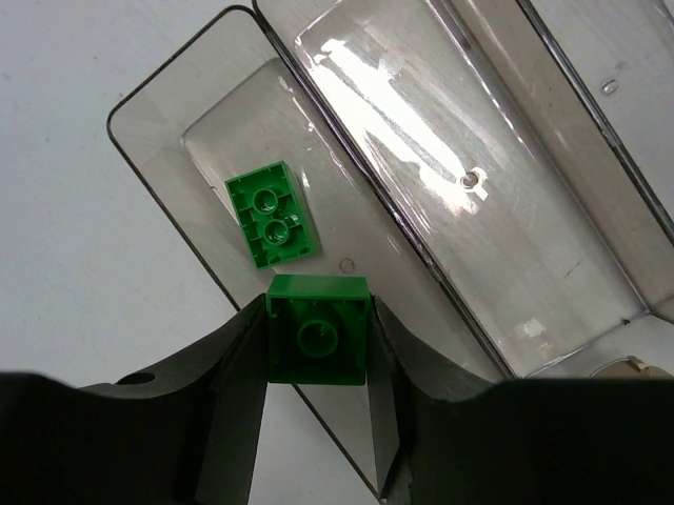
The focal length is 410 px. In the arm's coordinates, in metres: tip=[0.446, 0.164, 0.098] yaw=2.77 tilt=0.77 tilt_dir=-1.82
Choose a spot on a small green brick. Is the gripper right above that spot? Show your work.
Small green brick: at (317, 312)
Spot straight below the gripper: (319, 304)
Error right in the image ≈ 0.001 m
Error up in the image ≈ 0.000 m
Image right, in the arm's axes = (cos(yaw), sin(yaw)) = (cos(2.77), sin(2.77)) = (-0.932, 0.363)
Image up, in the arm's axes = (-sin(yaw), cos(yaw)) = (-0.363, -0.932)
Move = error right · image right + error up · image up = 0.001 · (-0.932, 0.363) + 0.000 · (-0.363, -0.932) = (-0.001, 0.000) m
Target = tip + move = (0.446, 0.164) + (-0.001, 0.000) = (0.445, 0.164) m
Distance to move = √((-0.001)² + 0.000²) = 0.001 m
Lined up (within 0.02 m)? 0.001 < 0.02, so yes
